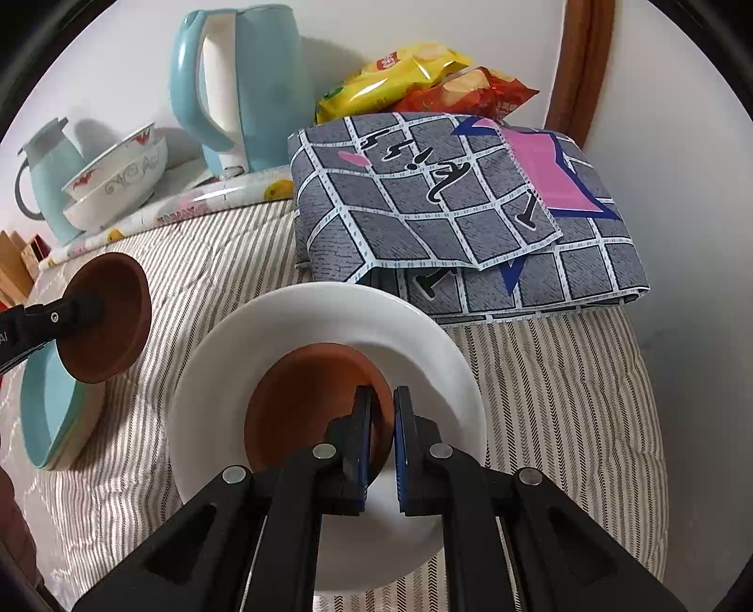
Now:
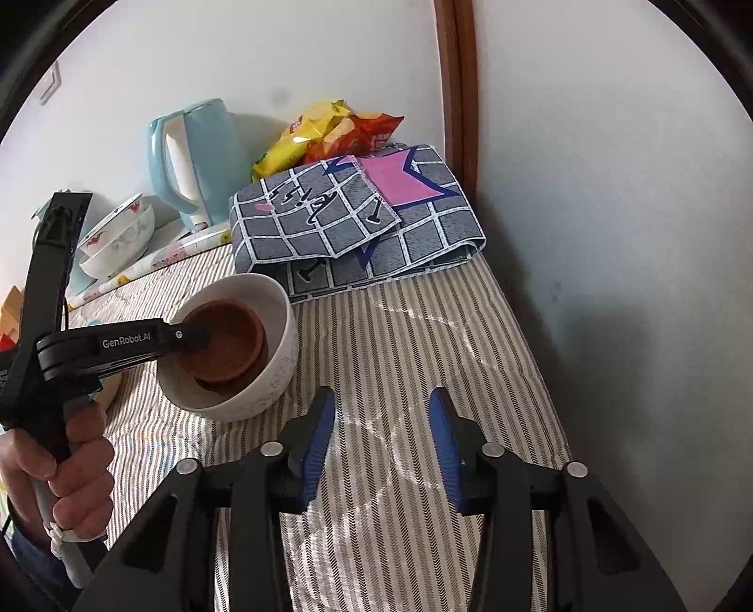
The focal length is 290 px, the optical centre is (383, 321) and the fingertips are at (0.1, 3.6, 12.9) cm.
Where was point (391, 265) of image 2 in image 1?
[545, 295]
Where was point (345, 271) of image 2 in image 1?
[483, 290]
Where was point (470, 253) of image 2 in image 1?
[624, 300]
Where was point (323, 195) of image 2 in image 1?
[450, 163]
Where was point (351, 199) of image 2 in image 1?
[491, 181]
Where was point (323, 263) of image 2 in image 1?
[453, 272]
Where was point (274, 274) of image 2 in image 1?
[383, 278]
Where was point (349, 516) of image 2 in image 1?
out of view
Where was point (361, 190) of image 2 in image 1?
[506, 172]
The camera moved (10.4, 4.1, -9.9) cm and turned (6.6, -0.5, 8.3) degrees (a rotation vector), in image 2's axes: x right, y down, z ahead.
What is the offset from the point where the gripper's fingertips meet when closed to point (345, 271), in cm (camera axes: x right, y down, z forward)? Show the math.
Match in image 1: (483, 290)
Lens distortion: small
With the camera's turn undone = (483, 290) rotated by (-6.6, 0.5, -8.3) degrees = (482, 309)
Shift in x = 482 − 345 = 137 px
Pixels from centre = 482 − 383 = 99 px
Depth = (focal length × move right − pixels from centre × move ahead) / shift = (290 × 10.4 − 99 × (-9.9)) / 137 = (3016 − (-980.1)) / 137 = 3996.1 / 137 = 29.2 cm
Right of the camera = (x − centre x) × depth / focal length = (345 − 383) × 29.2 / 290 = -3.8 cm
Down from the camera = (y − centre y) × depth / focal length = (271 − 321) × 29.2 / 290 = -5.0 cm
Offset = (right, down, depth) − fingertips = (-3.8, -5.0, 29.2) − (0.1, 3.6, 12.9) = (-3.9, -8.6, 16.3) cm
Is that point where the fingertips would close? no
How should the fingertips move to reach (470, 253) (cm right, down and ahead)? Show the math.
Match in image 1: (624, 300)
Lens distortion: too large to triangulate
Depth by eye ≈ 27.0 cm
Right of the camera ≈ 8.5 cm
Down from the camera ≈ -6.6 cm
Offset = (right, down, depth) − fingertips = (8.5, -6.6, 27.0) − (0.1, 3.6, 12.9) = (8.4, -10.2, 14.1) cm
Is that point where the fingertips would close? no
